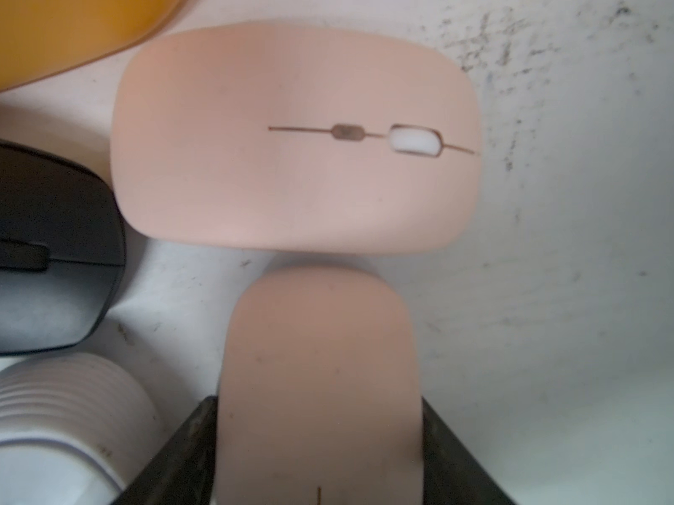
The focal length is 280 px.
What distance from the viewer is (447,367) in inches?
3.98

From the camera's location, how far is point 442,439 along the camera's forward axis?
3.01 inches

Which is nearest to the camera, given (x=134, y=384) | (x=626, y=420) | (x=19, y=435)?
(x=19, y=435)

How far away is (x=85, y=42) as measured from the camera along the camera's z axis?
0.254ft

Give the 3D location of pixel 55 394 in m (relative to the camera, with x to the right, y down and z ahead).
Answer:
(-0.076, 0.036, 0.070)

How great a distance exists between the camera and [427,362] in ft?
0.329

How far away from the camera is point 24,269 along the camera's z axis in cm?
6.9

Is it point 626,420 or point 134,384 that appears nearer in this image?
point 134,384

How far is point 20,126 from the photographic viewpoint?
0.282 ft

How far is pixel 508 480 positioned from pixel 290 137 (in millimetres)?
127

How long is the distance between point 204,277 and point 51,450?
0.177 feet

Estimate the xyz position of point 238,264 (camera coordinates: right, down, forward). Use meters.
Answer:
(-0.034, 0.004, 0.094)

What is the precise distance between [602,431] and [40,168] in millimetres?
192

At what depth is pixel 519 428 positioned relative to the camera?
10.3 centimetres

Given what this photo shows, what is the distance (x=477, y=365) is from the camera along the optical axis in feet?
0.334

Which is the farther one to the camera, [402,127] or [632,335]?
[632,335]

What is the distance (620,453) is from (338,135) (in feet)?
0.450
